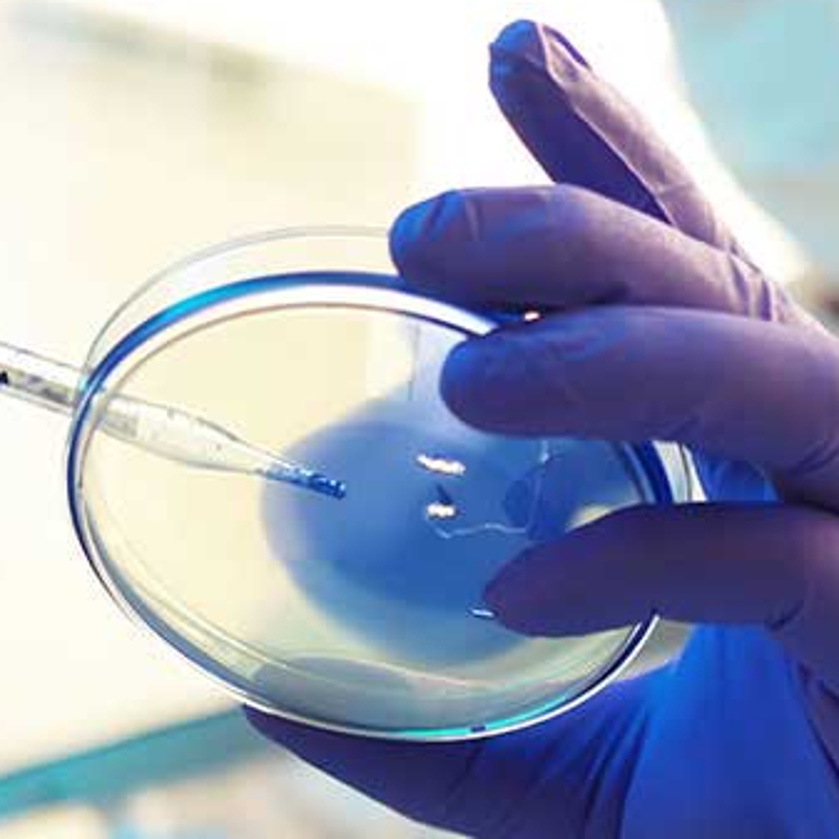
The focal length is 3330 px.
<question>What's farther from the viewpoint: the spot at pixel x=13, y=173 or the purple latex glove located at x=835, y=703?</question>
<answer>spot at pixel x=13, y=173</answer>
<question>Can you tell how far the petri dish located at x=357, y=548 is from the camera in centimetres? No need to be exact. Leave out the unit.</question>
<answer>49</answer>
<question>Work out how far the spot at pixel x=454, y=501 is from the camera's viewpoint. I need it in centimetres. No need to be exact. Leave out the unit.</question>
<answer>49</answer>
